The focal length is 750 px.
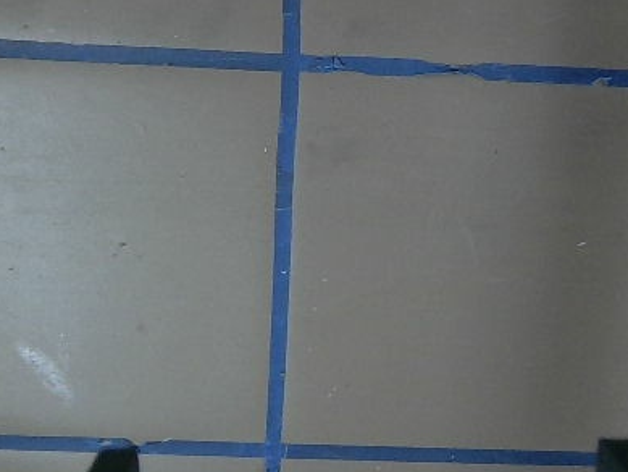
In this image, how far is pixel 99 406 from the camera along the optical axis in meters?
0.464

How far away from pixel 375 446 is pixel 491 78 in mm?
236

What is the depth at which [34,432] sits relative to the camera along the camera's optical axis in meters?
0.467

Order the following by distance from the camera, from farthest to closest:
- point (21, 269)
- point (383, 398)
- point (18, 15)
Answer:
point (383, 398) → point (21, 269) → point (18, 15)

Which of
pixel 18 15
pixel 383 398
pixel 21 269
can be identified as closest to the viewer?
pixel 18 15

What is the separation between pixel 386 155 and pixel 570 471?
0.773 ft

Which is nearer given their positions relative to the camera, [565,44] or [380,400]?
[565,44]

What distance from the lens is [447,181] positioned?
43.7cm

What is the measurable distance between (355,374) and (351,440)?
0.044 metres

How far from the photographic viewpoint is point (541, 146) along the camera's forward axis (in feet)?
1.421

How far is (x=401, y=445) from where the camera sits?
1.567 feet

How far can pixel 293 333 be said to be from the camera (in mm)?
457

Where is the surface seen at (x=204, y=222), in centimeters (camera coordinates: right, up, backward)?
(-6.4, 0.8, -43.7)

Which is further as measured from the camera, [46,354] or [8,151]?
[46,354]

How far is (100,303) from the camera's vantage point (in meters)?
0.448

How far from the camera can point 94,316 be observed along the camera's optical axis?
1.475ft

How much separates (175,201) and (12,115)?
10.3cm

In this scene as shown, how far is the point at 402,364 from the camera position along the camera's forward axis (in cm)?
46.4

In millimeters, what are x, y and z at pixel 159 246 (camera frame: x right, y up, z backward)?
(-91, -6, -440)

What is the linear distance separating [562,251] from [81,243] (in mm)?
284

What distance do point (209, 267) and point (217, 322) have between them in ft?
0.113

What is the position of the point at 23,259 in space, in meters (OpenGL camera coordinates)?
(-0.170, -0.014, -0.439)
